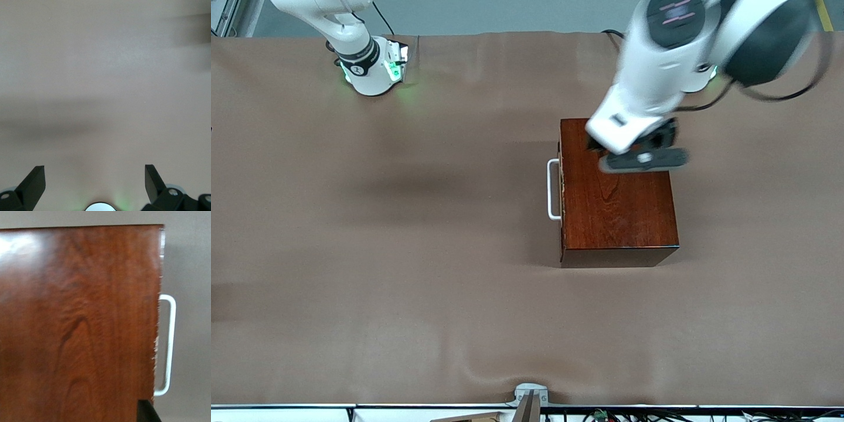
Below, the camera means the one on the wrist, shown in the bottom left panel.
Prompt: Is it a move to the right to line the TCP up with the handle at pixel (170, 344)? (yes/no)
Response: yes

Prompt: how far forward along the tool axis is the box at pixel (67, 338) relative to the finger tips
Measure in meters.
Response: 0.16 meters

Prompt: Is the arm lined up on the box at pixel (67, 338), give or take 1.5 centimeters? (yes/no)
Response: no

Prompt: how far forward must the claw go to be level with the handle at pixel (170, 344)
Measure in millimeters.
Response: 363 millimeters

